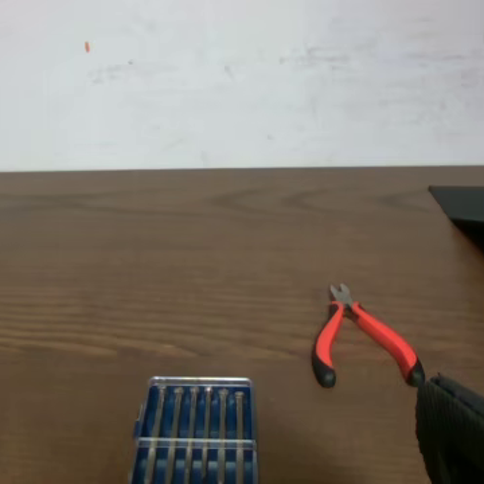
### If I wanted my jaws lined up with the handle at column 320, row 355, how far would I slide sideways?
8.0 cm right

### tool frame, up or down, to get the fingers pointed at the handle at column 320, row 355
down

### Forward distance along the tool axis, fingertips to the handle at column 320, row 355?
16.8 cm

